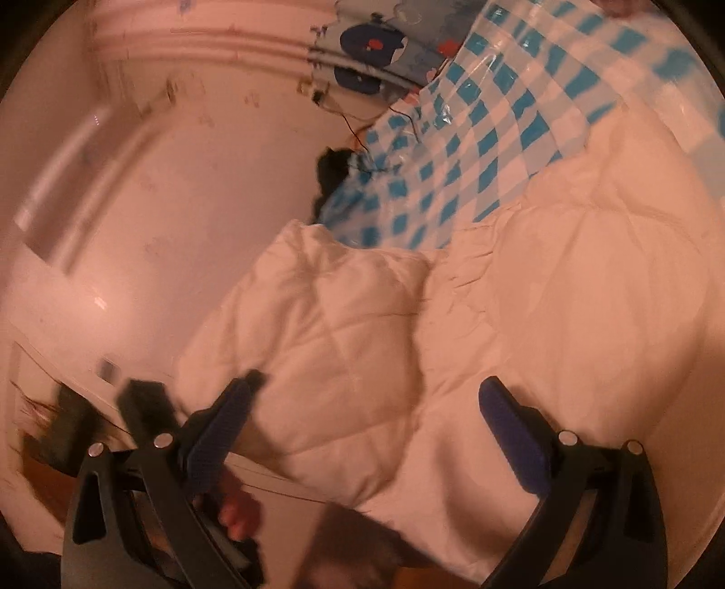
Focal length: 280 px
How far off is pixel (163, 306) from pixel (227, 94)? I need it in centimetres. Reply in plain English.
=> Pixel (227, 94) and pixel (163, 306) sit about 114.7 cm from each other.
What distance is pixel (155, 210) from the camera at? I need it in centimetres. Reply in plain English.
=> The depth of pixel (155, 210) is 88.2 cm.
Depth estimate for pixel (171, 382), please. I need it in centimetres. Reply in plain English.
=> In camera coordinates, pixel (171, 382) has a depth of 78.1 cm.
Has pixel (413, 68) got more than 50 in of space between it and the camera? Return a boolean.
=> False
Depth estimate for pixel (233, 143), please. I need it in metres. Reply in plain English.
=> Seen from the camera, pixel (233, 143) lies at a depth of 1.031 m.
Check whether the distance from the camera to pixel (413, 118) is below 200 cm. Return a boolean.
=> True
